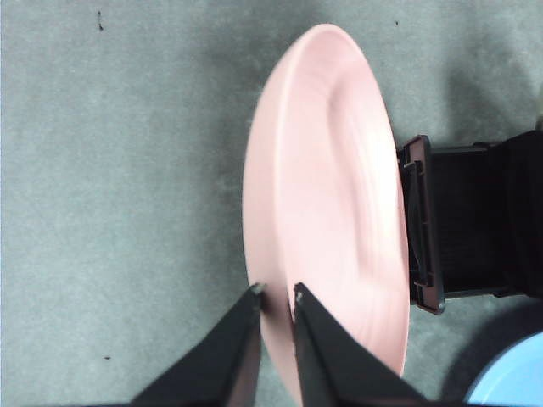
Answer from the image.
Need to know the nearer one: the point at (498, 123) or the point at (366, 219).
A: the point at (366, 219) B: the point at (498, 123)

A: the point at (366, 219)

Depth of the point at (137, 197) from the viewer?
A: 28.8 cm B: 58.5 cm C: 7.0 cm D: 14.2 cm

A: 28.8 cm

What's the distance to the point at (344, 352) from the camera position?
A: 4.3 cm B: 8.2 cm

B: 8.2 cm

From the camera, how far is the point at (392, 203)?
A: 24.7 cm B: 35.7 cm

A: 24.7 cm

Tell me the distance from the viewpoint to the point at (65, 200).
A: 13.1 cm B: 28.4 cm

B: 28.4 cm

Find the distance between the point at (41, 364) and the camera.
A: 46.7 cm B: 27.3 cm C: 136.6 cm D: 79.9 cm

B: 27.3 cm

